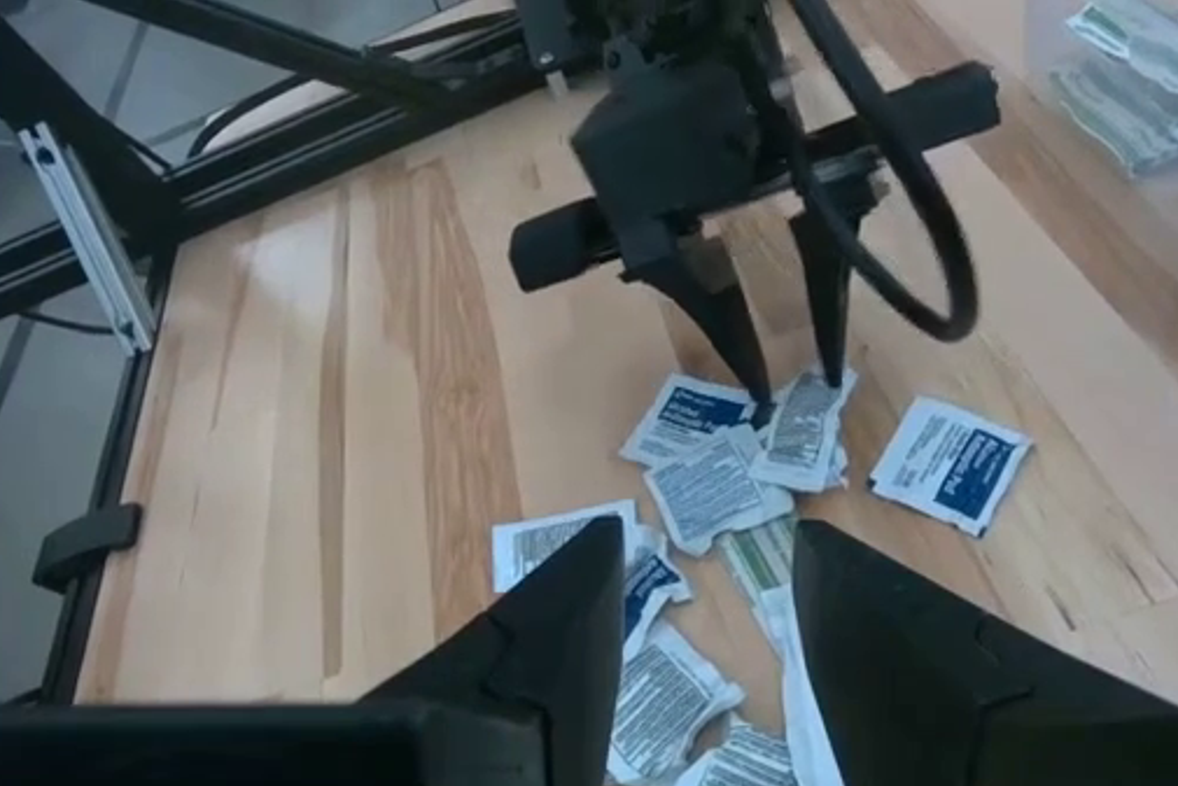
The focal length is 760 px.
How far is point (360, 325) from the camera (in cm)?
44.3
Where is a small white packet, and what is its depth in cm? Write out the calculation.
Pixel: (945, 469)
Endpoints: (892, 440), (1005, 489)
Span in pixels = √((1005 − 892)² + (489 − 440)²) = 123 px
Actual span ≈ 4.5 cm
Distance from the camera = focal length × actual span ÷ span in pixels = 760 × 4.5 ÷ 123 = 27.8 cm
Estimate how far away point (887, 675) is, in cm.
7.4
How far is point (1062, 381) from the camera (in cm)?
29.7
